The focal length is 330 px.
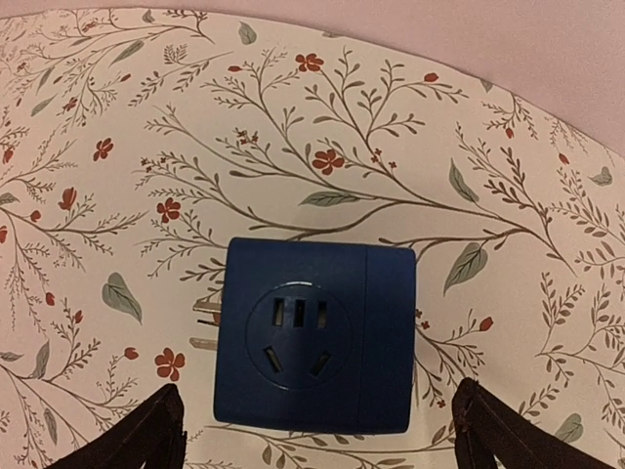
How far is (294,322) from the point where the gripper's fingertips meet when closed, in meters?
0.028

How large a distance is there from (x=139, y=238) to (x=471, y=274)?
17.5cm

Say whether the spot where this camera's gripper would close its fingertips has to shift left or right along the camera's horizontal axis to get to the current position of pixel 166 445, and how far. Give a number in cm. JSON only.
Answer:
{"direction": "left", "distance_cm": 4.5}

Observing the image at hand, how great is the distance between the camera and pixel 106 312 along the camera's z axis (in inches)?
6.02

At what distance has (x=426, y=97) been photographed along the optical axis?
0.610 feet

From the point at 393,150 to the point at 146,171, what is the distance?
14.1 cm

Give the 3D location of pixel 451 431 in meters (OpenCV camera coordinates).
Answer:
(0.066, 0.096, 0.131)

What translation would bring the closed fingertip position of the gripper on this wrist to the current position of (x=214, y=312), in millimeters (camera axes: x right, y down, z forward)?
(-49, -14, 59)

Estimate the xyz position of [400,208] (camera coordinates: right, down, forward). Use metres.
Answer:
(0.044, -0.012, 0.165)

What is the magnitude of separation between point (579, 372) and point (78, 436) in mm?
286

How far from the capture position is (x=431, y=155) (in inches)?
6.84

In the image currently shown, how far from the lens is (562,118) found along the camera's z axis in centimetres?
18.3

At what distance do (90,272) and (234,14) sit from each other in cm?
21.3

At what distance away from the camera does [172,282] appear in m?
0.157

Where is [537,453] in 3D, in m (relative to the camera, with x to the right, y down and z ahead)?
(0.048, 0.047, 0.049)

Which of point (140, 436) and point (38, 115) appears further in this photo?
point (38, 115)

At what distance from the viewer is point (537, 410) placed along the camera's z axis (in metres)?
0.131

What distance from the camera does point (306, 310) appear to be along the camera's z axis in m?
0.094

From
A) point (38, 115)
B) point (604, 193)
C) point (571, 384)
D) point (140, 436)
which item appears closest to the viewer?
point (140, 436)

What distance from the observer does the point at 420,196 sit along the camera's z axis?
0.167 metres

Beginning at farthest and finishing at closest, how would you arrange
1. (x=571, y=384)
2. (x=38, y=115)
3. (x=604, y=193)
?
(x=38, y=115), (x=604, y=193), (x=571, y=384)

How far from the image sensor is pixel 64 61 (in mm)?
218

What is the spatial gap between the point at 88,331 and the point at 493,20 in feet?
0.956

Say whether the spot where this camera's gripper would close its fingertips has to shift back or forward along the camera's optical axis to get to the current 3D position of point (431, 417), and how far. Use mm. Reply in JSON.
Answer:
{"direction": "forward", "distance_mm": 41}

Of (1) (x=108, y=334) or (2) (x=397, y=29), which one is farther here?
(2) (x=397, y=29)

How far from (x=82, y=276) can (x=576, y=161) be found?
0.318 m
